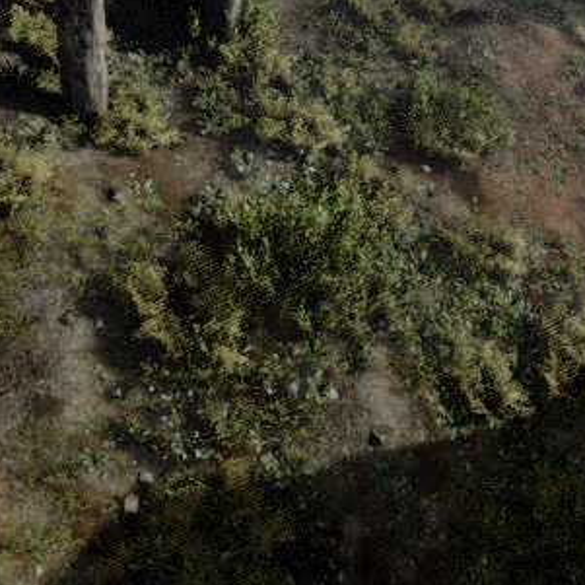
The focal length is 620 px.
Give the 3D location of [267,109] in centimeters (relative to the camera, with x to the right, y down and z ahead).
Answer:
(-29, -218, 718)

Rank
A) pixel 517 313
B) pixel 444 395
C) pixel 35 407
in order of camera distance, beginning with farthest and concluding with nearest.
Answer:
pixel 517 313 → pixel 444 395 → pixel 35 407

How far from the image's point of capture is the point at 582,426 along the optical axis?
551 cm

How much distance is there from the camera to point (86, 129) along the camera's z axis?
6.55 meters

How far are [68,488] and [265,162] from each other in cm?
382

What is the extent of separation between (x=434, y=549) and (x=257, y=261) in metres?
2.61

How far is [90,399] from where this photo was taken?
4.87 m

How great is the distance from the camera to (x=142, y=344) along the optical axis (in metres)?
5.22

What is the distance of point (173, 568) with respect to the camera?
13.9 feet

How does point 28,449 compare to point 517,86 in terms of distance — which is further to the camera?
point 517,86

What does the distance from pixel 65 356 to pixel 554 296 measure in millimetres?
4661

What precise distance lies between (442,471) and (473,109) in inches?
183

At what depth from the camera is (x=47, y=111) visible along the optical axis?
659cm

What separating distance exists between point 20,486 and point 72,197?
2.66m

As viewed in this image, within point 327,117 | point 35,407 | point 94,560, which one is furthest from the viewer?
point 327,117

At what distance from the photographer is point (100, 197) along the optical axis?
6.03m

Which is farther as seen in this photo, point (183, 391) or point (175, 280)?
point (175, 280)

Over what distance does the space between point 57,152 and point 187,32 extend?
105 inches

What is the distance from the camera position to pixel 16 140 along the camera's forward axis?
6228 millimetres

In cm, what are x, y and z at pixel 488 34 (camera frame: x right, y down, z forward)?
(322, -425, 948)

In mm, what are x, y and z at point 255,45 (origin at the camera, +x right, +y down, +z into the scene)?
(-496, -3399, 8237)

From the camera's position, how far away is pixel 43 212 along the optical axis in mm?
5725

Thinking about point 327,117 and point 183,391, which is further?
point 327,117
